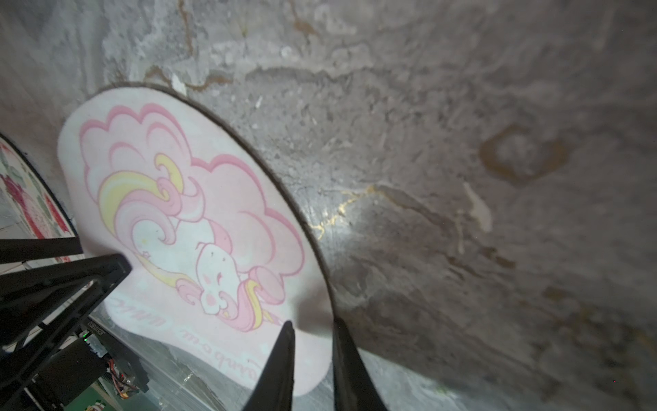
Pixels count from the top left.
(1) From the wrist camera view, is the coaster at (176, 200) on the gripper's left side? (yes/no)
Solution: Yes.
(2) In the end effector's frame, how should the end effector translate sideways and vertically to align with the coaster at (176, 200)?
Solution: 0.070 meters to the left / 0.038 meters up.
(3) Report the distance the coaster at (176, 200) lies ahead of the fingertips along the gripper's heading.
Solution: About 0.039 meters.
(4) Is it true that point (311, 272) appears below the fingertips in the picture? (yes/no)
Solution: No.
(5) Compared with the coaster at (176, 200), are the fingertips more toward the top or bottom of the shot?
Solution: Bottom.
